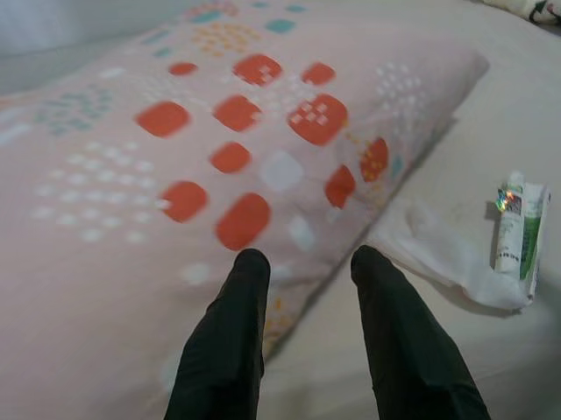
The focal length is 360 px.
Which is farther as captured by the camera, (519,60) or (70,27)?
(70,27)

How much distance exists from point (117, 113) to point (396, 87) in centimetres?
20.6

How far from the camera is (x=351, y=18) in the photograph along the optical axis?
0.329 meters

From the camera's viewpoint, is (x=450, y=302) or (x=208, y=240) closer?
(x=208, y=240)

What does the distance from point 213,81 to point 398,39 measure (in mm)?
175

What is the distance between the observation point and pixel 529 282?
0.273 m

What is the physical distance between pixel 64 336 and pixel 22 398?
25 mm

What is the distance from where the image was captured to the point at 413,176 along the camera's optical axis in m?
0.371

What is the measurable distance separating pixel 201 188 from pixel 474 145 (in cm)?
32.8

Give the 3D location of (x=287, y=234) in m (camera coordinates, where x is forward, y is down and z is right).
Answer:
(0.215, 0.016, 0.002)

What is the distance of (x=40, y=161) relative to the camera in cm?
19.7

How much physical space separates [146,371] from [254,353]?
4.52 inches

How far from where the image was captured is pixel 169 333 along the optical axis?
0.169m

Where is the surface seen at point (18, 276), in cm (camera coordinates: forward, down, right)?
(15.8, 3.0, -11.7)

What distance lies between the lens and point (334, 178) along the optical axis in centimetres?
24.1

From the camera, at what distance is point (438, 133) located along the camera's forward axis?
417mm

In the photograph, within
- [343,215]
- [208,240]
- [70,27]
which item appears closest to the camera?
[208,240]

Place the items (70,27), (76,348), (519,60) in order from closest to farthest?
(76,348) → (519,60) → (70,27)

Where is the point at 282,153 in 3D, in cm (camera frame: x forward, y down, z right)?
(22.3, -3.4, -0.1)

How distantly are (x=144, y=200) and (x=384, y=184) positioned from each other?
0.182 metres

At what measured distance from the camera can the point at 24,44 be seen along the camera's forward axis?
0.843 m

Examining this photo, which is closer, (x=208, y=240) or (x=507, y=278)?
(x=208, y=240)

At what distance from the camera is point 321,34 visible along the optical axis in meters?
0.297
